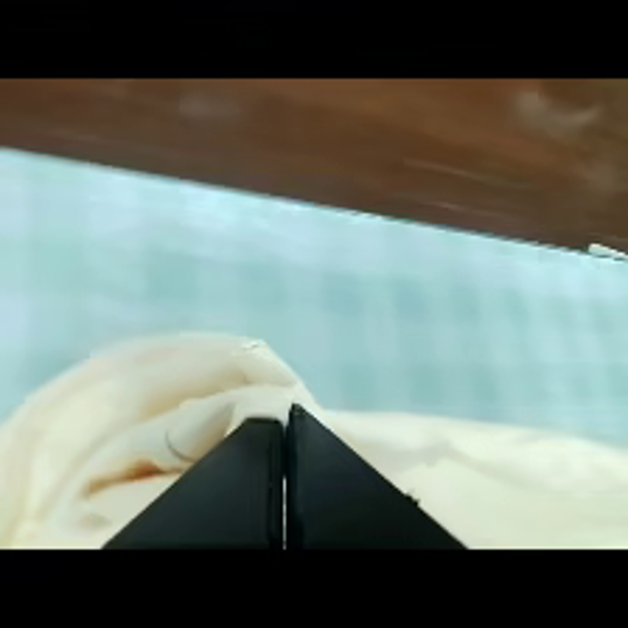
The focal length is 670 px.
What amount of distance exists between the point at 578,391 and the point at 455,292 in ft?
0.600

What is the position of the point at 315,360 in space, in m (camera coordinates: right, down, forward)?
(0.018, 0.028, 0.526)

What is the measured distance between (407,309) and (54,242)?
30.7 centimetres

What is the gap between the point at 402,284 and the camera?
0.609 meters

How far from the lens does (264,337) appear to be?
1.666 ft

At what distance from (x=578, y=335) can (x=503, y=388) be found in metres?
0.156

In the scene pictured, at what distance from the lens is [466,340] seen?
0.632 metres

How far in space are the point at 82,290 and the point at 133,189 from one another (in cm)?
9.1

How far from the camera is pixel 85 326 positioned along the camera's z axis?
434 mm

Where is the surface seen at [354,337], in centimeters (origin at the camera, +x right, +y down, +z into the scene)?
(5.1, 1.1, 55.6)

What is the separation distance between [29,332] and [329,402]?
22.6cm

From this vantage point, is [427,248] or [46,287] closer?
[46,287]

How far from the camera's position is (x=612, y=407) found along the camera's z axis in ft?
2.376

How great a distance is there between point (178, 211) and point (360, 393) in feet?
0.661

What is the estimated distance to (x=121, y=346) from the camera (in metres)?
0.435

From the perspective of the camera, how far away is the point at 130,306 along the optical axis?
1.494 feet

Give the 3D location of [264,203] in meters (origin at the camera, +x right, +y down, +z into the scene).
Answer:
(-0.023, -0.099, 0.549)

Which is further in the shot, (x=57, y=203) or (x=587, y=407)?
(x=587, y=407)

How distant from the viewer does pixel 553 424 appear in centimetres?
66.1

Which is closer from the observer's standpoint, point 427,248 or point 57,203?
point 57,203

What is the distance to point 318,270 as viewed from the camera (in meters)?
0.560
